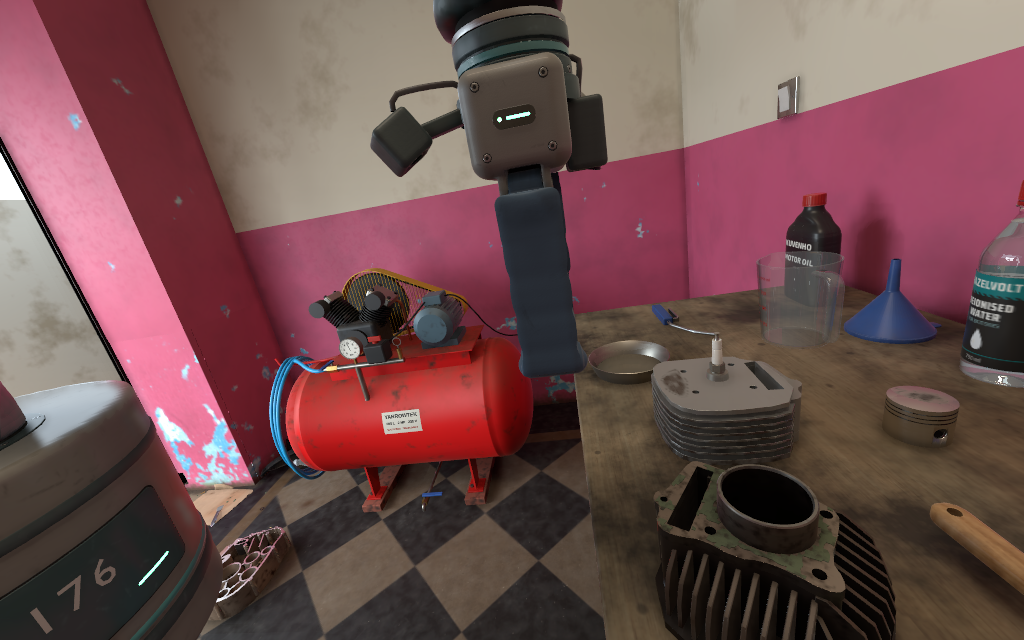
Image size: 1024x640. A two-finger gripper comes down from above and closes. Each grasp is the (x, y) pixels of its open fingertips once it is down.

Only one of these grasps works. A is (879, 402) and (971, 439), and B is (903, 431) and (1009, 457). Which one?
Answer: A

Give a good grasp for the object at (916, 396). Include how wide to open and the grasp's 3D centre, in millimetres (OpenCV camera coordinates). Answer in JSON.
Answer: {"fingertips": [[870, 410], [970, 431]], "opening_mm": 77, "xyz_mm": [450, 112, 433]}

